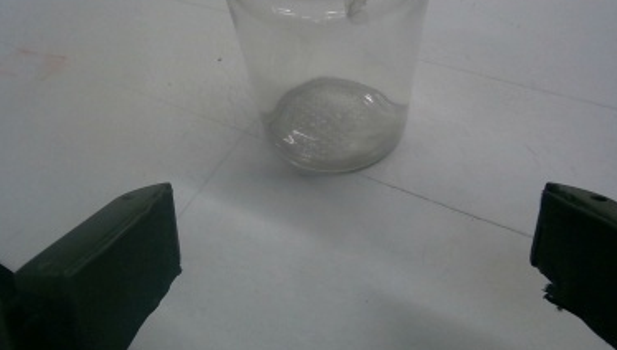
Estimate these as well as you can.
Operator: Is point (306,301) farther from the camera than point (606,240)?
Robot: Yes.
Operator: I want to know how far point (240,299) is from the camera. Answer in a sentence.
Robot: The camera sees point (240,299) at a depth of 14.5 centimeters.
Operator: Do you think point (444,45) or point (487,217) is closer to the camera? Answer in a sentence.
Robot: When point (444,45) and point (487,217) are compared by distance to the camera, the closer is point (487,217).
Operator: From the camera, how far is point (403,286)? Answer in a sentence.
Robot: The z-distance from the camera to point (403,286) is 14.1 centimeters.
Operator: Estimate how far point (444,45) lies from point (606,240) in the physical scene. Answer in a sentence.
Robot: The segment joining point (606,240) and point (444,45) has a length of 17.9 centimeters.
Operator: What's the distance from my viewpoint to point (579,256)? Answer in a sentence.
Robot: The range from the camera to point (579,256) is 7.3 centimeters.
